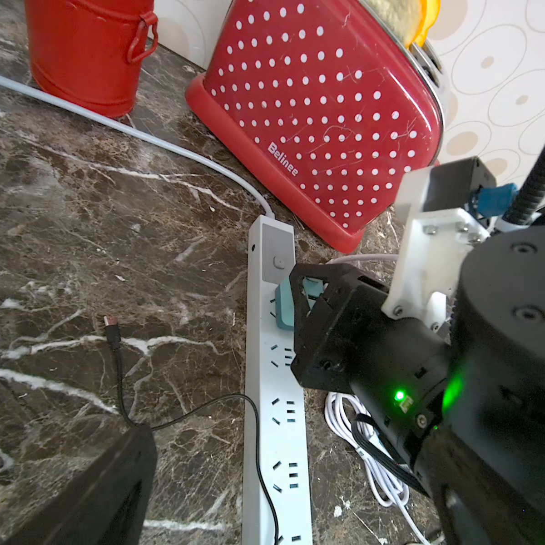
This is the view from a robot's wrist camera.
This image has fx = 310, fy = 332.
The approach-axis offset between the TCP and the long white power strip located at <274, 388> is 5 in.
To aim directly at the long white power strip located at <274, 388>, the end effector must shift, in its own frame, down.
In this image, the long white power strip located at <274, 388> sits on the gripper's left.
